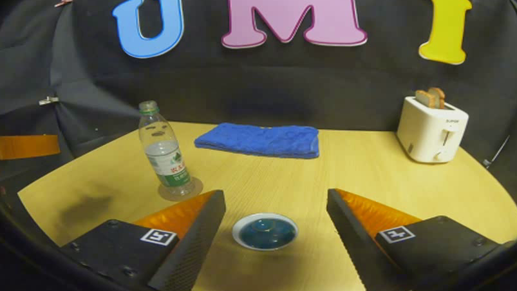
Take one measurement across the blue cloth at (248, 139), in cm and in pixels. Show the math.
True size ≈ 32.8 cm
Endpoints: (198, 137), (318, 143)
Apparent size = √((318 - 198)² + (143 - 137)²) = 120 px
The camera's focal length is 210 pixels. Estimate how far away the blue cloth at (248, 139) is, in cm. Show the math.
Distance from the camera = focal length × true size / apparent size = 210 × 32.8 / 120 = 57.4 cm
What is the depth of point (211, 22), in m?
0.498
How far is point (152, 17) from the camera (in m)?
0.495
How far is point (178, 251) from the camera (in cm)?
6.4
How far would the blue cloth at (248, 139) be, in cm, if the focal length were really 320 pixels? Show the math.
Distance from the camera = focal length × true size / apparent size = 320 × 32.8 / 120 = 87.5 cm
